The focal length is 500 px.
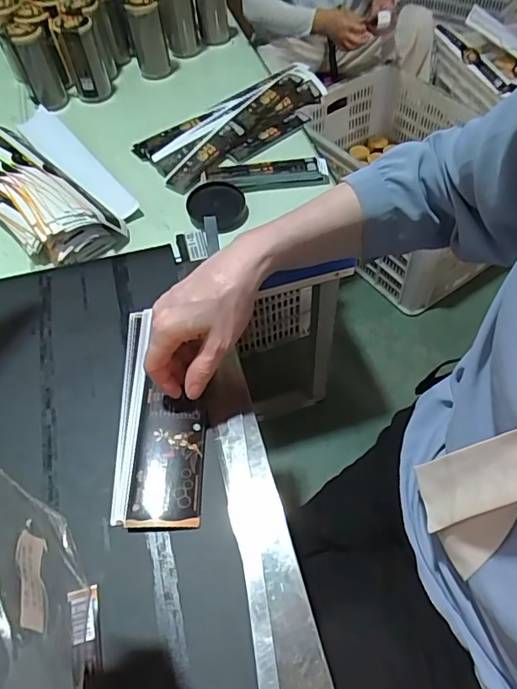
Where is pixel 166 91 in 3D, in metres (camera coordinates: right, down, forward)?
(-0.186, -0.516, 1.061)

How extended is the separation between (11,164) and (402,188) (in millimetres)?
604

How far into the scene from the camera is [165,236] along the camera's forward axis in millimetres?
780

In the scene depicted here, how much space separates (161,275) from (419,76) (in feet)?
4.419

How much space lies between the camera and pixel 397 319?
1.376 metres

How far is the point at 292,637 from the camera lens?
1.259 feet

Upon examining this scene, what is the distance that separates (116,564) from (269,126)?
0.764m

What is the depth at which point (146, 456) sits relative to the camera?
46.5 centimetres

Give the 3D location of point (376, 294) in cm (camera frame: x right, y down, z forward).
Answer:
(34.0, -14.2, 142.1)

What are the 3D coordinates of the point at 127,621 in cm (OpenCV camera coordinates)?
(-10.5, 22.3, 40.1)

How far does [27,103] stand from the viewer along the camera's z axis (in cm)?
99.6

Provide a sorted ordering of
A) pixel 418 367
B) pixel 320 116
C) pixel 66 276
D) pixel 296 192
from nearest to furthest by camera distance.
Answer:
1. pixel 66 276
2. pixel 296 192
3. pixel 418 367
4. pixel 320 116

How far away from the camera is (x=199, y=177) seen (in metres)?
0.834

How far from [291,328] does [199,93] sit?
1.911 feet

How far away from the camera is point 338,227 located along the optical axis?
17.85 inches

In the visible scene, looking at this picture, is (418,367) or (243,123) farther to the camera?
(418,367)

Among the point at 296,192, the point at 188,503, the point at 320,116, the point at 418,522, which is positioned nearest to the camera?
the point at 188,503

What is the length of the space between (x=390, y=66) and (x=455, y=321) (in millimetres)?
765

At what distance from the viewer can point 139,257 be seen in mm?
631

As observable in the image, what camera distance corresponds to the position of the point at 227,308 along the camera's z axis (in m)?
0.427

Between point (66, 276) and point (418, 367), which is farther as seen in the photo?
point (418, 367)

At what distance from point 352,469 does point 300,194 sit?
1.508 feet

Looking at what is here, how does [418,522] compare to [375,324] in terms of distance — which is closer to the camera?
[418,522]
